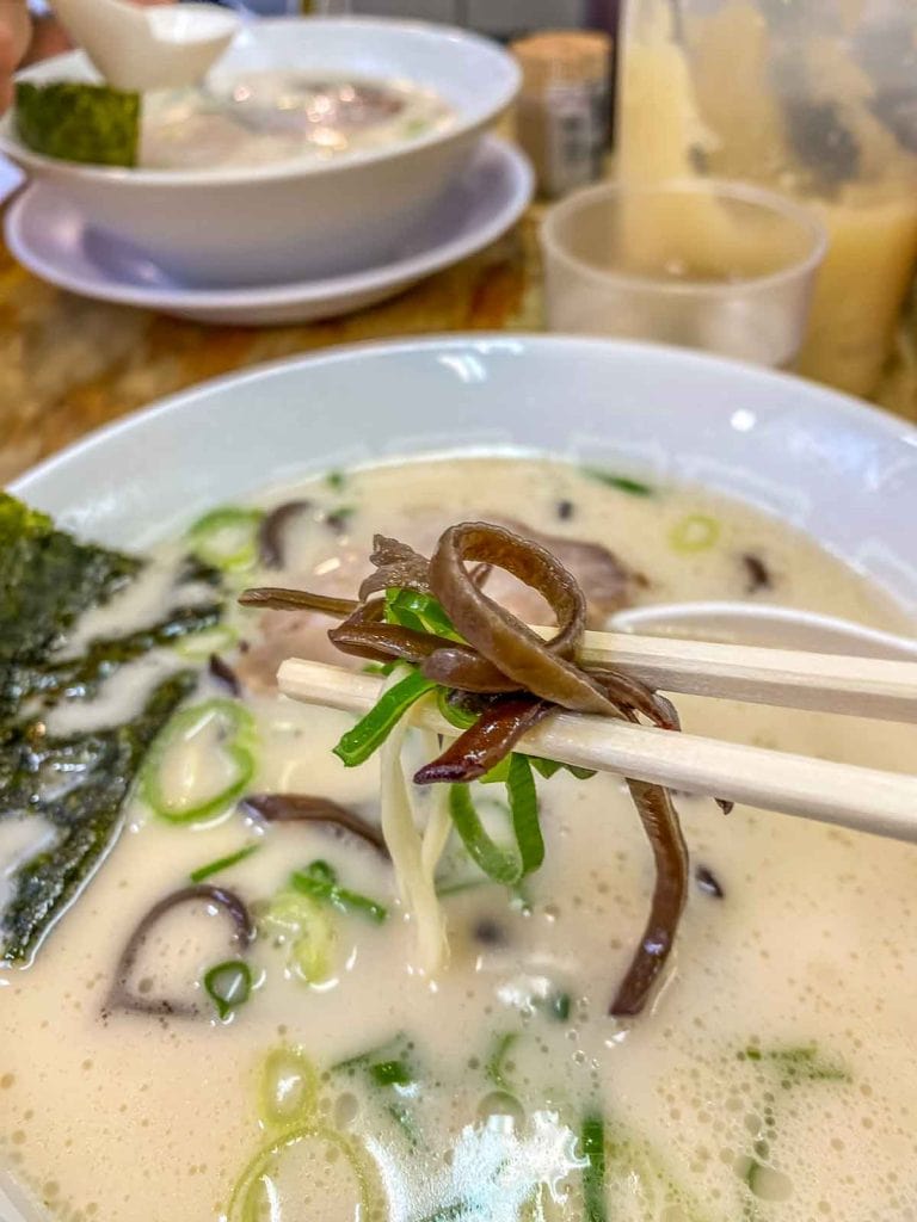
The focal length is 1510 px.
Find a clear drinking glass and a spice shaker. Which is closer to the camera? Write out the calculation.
Clear drinking glass: pixel (683, 266), depth ≈ 44.1 cm
Spice shaker: pixel (564, 106), depth ≈ 53.1 cm
Comparison: 44.1 < 53.1
Closer: clear drinking glass
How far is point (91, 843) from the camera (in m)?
0.314
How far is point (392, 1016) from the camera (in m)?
0.293
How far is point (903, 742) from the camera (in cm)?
32.6
